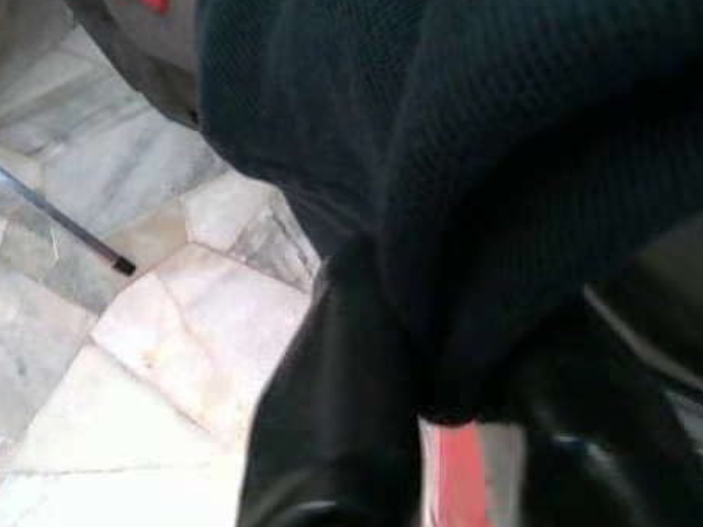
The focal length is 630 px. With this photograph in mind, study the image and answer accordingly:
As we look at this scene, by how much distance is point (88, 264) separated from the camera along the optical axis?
43.03 inches

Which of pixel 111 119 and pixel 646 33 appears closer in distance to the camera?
pixel 646 33

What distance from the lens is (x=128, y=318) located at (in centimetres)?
100.6

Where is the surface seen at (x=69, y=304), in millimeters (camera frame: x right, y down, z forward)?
(-471, 70, 1056)

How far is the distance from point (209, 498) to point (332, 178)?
2.638 feet

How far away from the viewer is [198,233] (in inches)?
41.96

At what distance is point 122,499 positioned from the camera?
0.843 m

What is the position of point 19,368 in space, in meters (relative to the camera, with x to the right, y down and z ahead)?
(-0.534, 0.170, 1.011)

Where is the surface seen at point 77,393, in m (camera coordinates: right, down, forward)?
(-0.419, 0.199, 0.956)

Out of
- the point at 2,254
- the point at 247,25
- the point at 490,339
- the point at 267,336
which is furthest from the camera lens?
the point at 2,254

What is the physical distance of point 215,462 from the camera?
836 millimetres

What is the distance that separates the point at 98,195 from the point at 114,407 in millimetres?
441

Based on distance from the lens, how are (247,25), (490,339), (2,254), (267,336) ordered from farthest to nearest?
(2,254) > (267,336) > (247,25) > (490,339)

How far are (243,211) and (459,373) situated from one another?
1021mm

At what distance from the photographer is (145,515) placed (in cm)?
82.2

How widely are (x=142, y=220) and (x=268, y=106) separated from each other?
1080 mm

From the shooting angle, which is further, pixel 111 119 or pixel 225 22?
pixel 111 119

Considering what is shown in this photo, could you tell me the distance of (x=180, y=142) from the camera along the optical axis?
120.3 cm

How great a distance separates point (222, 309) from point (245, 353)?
91 mm

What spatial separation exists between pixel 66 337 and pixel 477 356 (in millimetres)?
1072

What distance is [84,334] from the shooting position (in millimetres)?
1013

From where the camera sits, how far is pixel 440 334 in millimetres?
66

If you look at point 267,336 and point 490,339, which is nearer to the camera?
point 490,339
